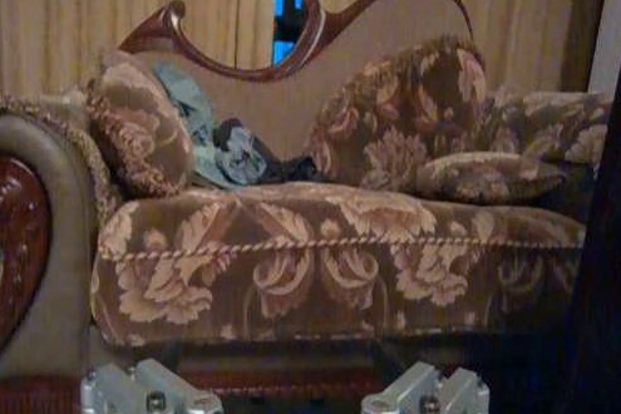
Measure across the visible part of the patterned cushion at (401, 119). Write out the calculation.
Physical span ≈ 74.7 cm
Endpoints: (322, 171), (482, 67)
Span in pixels = √((482 - 322)² + (171 - 67)²) = 191 px
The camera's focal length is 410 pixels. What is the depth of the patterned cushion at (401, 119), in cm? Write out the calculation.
Depth = focal length · physical span / span in pixels = 410 · 74.7 / 191 = 160.4 cm
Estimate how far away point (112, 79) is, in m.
1.001
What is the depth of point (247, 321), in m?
0.868
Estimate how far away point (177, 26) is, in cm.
168.0
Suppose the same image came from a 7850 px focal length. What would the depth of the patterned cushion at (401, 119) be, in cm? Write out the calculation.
Depth = focal length · physical span / span in pixels = 7850 · 74.7 / 191 = 3070.1 cm
